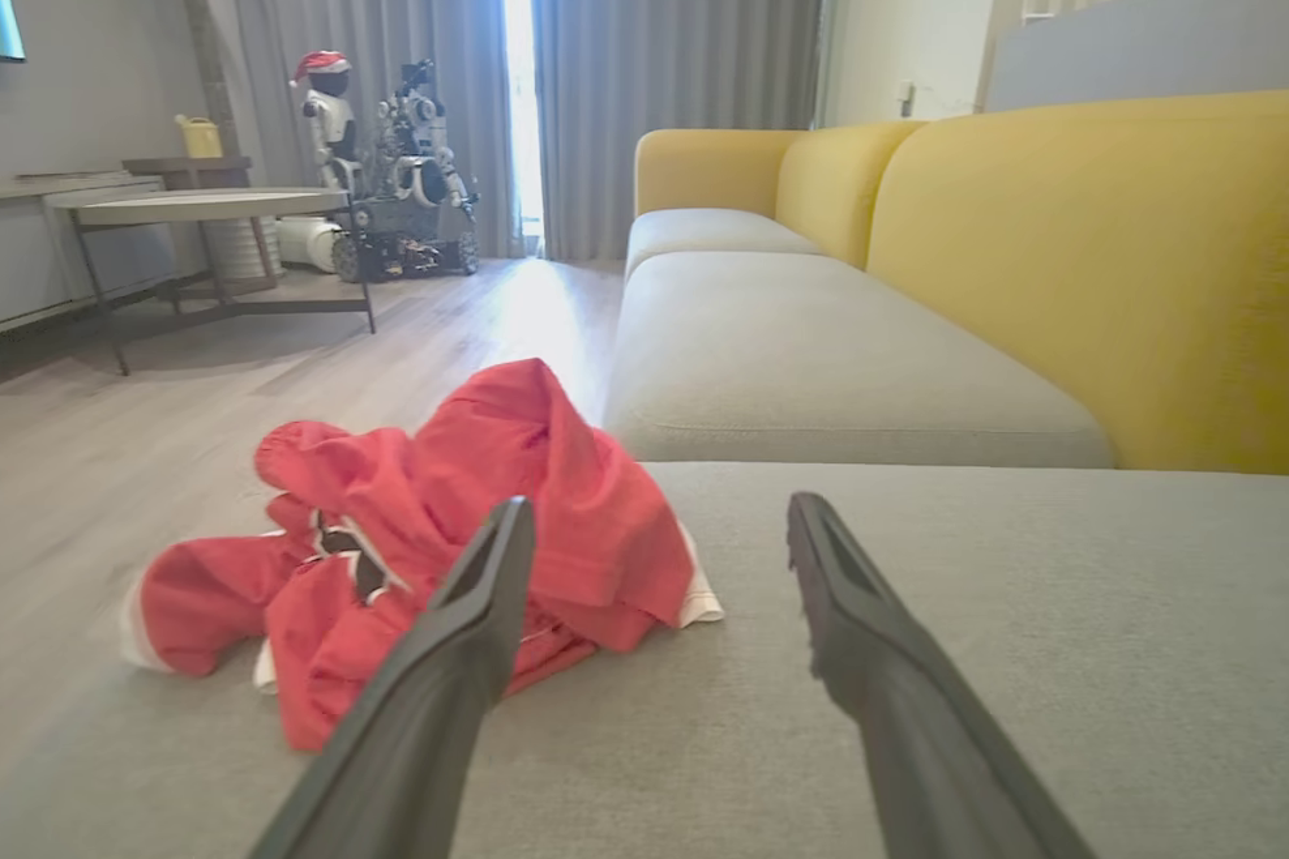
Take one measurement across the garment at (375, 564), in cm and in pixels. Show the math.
Physical size ≈ 26.2 cm
Endpoints: (124, 638), (654, 483)
Apparent size = √((654 − 124)² + (638 − 483)²) = 552 px
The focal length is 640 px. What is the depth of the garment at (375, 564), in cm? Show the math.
Depth = focal length × physical size / apparent size = 640 × 26.2 / 552 = 30.4 cm
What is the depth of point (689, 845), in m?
0.222
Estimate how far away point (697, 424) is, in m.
0.675
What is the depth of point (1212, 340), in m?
0.615
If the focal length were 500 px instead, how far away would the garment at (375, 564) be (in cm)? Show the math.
Depth = focal length × physical size / apparent size = 500 × 26.2 / 552 = 23.7 cm
